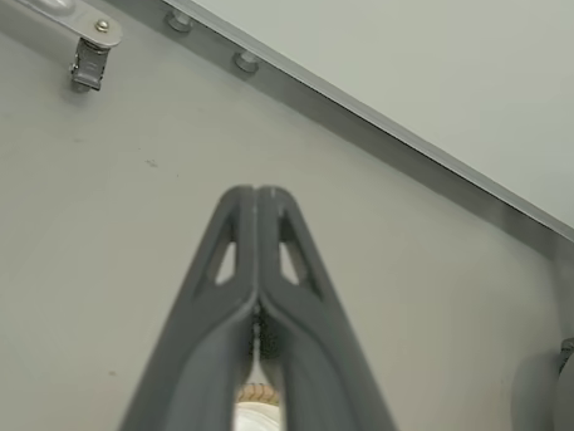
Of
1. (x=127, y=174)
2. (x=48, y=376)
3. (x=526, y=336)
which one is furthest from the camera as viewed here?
(x=526, y=336)

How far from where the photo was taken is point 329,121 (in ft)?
2.62

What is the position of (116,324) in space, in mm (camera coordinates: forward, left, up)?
(517, 144, -93)

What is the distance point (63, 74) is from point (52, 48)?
0.03 meters

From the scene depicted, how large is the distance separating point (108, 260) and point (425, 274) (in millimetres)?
377

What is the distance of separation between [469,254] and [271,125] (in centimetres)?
30.1

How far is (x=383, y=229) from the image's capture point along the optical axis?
0.74m

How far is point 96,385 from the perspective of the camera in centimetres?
48.4

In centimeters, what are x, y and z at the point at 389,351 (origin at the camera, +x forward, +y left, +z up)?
(65.4, -10.5, -13.9)

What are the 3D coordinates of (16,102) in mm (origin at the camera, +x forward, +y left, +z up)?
(574, 263, 110)

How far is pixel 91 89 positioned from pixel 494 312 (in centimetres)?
53.8

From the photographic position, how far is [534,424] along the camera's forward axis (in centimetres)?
70.8

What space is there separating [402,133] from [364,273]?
194 mm

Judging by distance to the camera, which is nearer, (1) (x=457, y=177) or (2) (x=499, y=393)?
(2) (x=499, y=393)

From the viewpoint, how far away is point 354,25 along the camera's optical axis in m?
0.67

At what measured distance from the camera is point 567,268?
898 mm

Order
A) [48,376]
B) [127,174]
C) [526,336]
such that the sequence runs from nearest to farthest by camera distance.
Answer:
[48,376] < [127,174] < [526,336]

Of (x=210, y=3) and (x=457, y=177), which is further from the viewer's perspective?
(x=457, y=177)

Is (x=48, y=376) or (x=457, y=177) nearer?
(x=48, y=376)

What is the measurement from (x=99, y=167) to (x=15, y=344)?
0.19 metres

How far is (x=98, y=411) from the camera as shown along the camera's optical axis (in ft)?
1.56

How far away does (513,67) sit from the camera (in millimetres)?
681

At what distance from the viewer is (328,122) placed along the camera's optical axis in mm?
797
